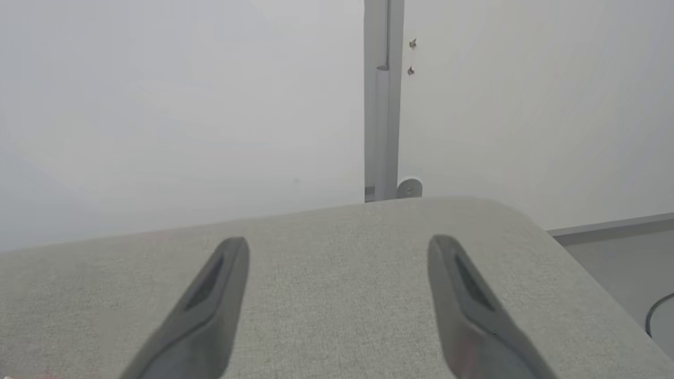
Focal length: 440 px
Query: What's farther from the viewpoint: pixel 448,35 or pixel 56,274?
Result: pixel 448,35
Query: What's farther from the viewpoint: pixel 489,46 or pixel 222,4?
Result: pixel 489,46
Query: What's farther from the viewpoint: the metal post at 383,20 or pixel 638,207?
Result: pixel 638,207
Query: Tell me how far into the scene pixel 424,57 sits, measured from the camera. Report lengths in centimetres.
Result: 60.2
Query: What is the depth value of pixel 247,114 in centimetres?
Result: 56.1
